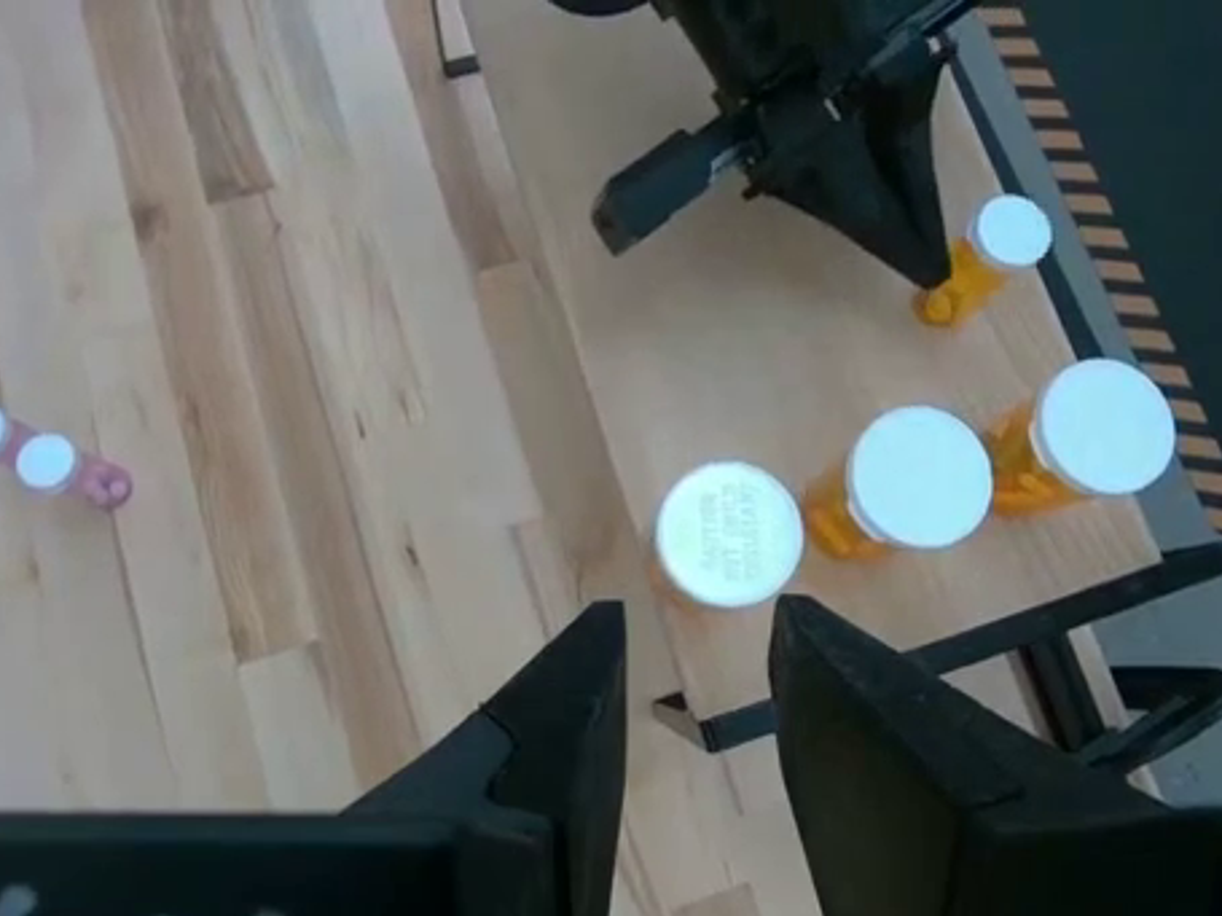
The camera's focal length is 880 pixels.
> I'm about to grab the white cap seen at (729, 525). How wide is it (cm)? Number only.
4.5
> Tell me the distance from the camera to the small orange bottle seen at (1011, 237). Give it in cm. Number only.
29.9
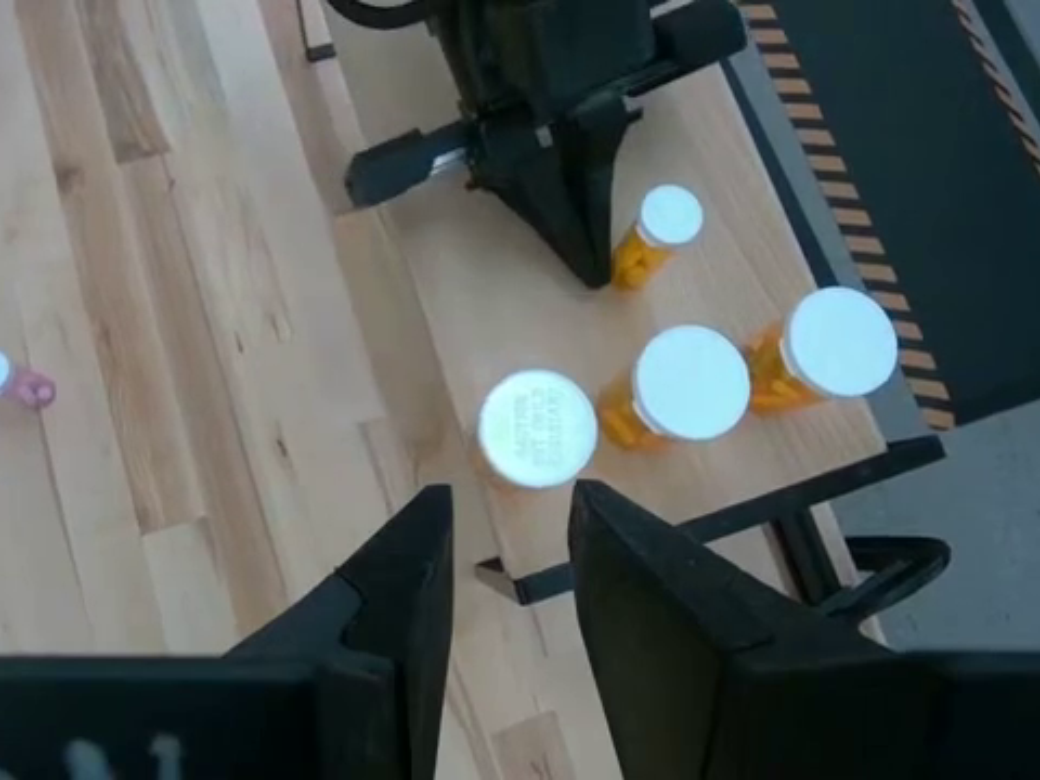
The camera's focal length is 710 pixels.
> Tell me the distance from the camera to the small orange bottle seen at (666, 228). Give it in cm. Number only.
29.3
